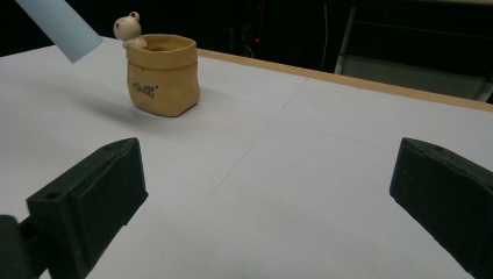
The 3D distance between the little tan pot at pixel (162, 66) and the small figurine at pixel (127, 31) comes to two inches.
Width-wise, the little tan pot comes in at three inches.
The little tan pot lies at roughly ten inches from the camera.
